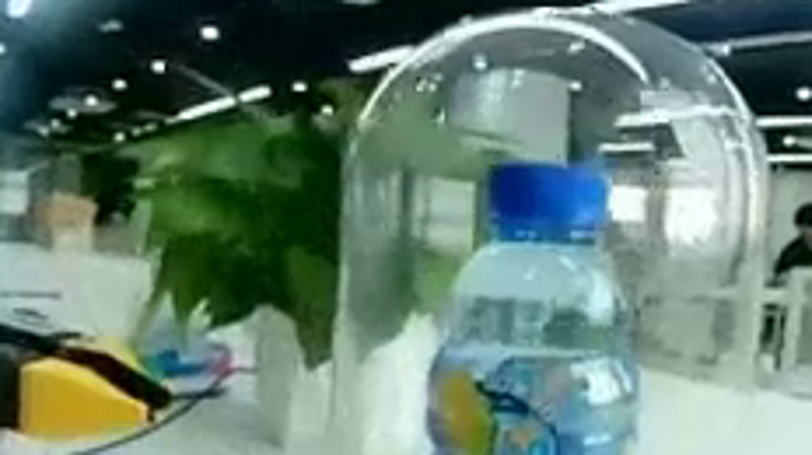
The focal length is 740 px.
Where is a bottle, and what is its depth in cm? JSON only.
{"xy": [533, 386], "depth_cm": 21.2}
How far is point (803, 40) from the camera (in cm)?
444.8
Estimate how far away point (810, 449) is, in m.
0.667
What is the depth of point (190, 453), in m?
0.589
